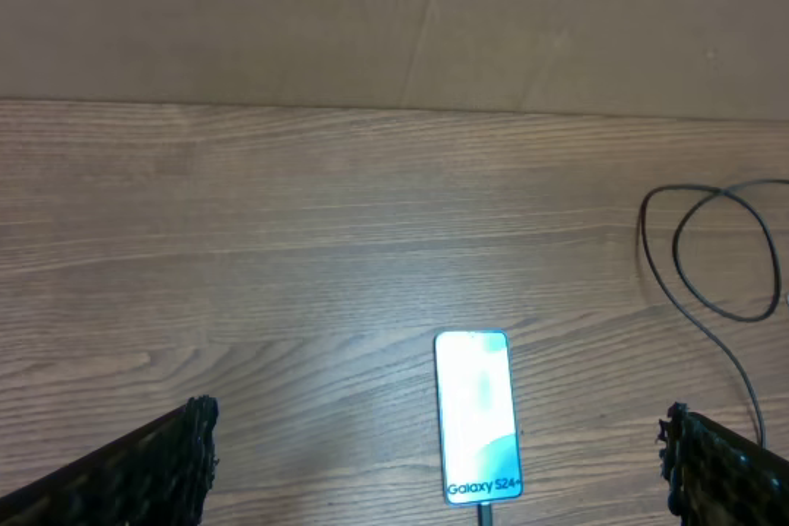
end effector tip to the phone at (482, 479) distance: 15.2 inches
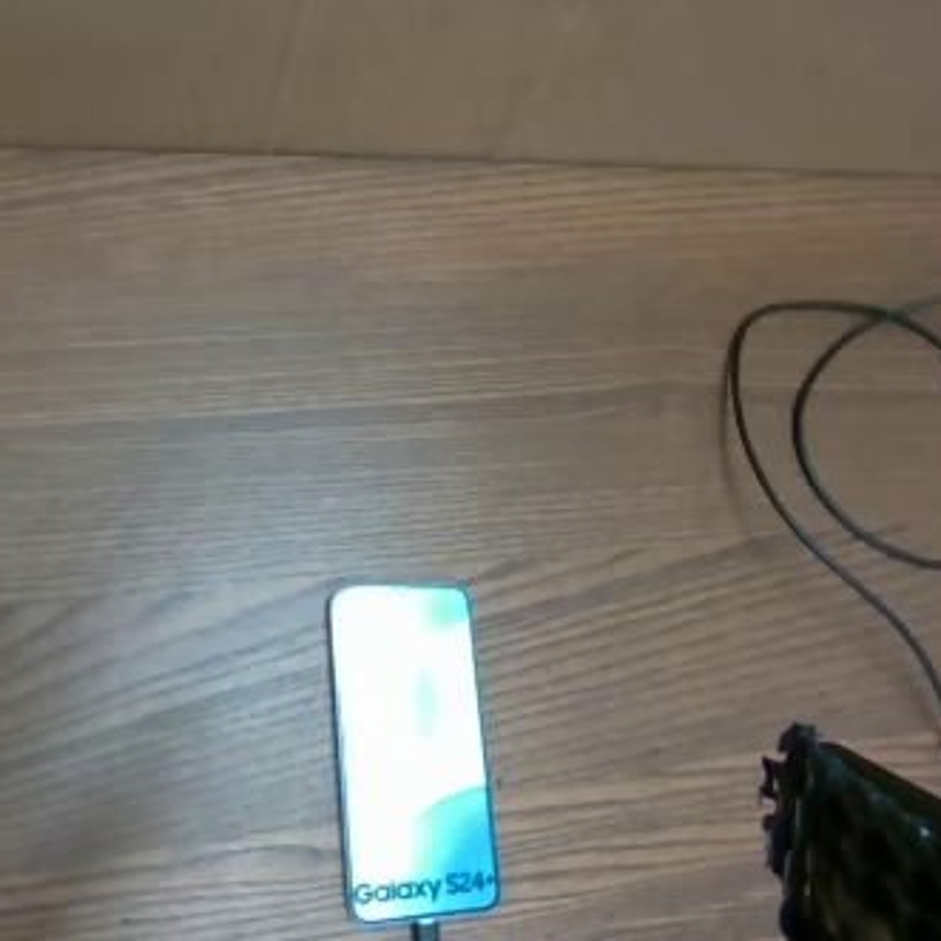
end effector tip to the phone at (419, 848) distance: 15.1 inches
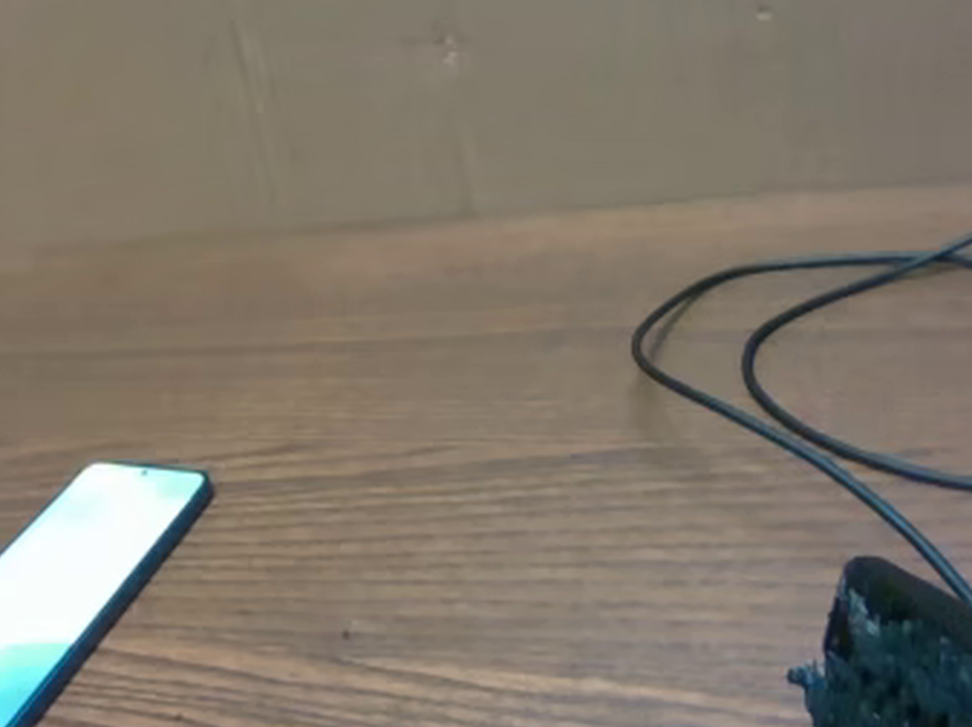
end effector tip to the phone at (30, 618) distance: 12.6 inches
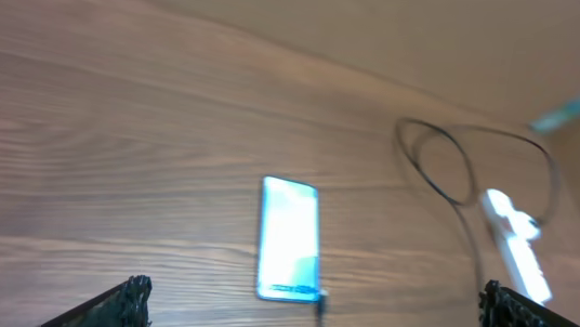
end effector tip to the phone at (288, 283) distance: 13.0 inches
